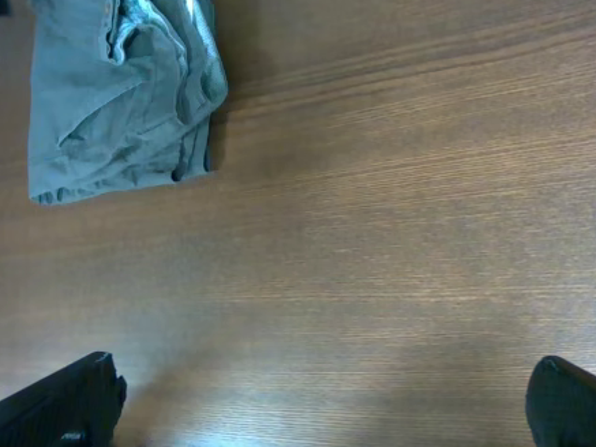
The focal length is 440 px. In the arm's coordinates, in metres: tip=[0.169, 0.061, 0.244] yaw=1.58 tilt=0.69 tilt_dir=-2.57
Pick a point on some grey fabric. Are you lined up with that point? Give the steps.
Grey fabric: at (128, 82)
Going straight down, the gripper lands at: (463, 307)
Offset right in the image ≈ -0.317 m
Offset up in the image ≈ 0.219 m
Image right, in the arm's axes = (cos(yaw), sin(yaw)) = (cos(1.58), sin(1.58)) = (-0.009, 1.000)
Image up, in the arm's axes = (-sin(yaw), cos(yaw)) = (-1.000, -0.009)
Move = offset right × image right + offset up × image up = -0.317 × (-0.009, 1.000) + 0.219 × (-1.000, -0.009) = (-0.216, -0.319) m
Target = tip + move = (0.169, 0.061) + (-0.216, -0.319) = (-0.047, -0.258) m
Length of the move = √((-0.216)² + (-0.319)²) = 0.385 m
Lined up (within 0.02 m)? 0.385 ≥ 0.02, so no
